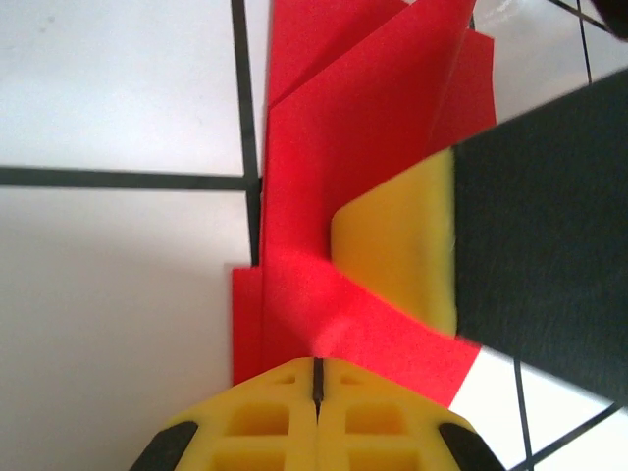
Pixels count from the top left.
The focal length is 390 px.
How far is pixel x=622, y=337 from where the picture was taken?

about 0.061 meters

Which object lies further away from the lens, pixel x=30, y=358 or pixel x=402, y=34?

pixel x=402, y=34

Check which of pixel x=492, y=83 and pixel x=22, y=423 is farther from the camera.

pixel x=492, y=83

